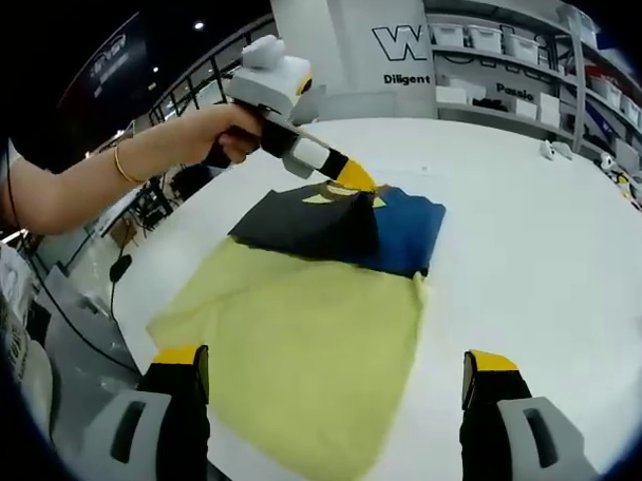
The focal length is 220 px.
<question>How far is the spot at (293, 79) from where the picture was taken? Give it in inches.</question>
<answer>6.5 inches</answer>
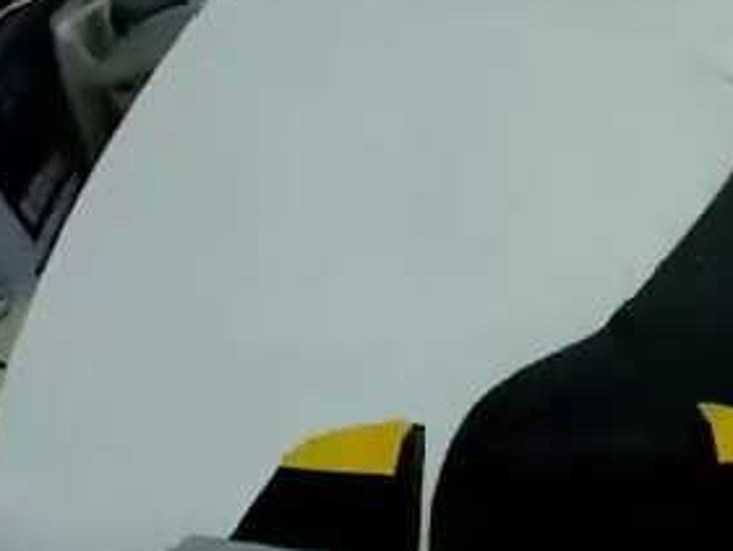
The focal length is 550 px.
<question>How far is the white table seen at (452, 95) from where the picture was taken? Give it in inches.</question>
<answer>12.8 inches</answer>
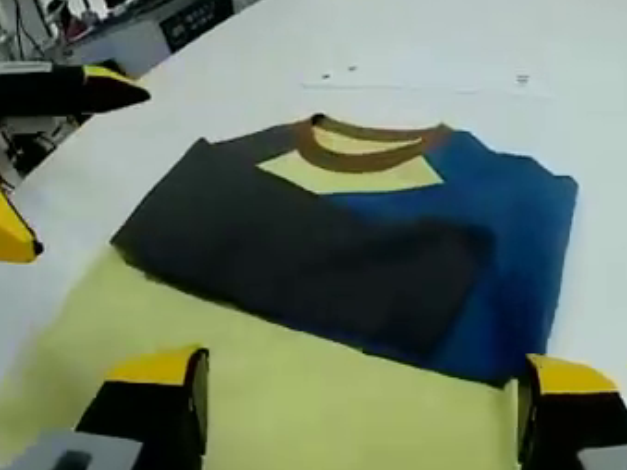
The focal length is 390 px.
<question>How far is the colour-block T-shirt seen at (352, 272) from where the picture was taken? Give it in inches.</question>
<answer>9.4 inches</answer>
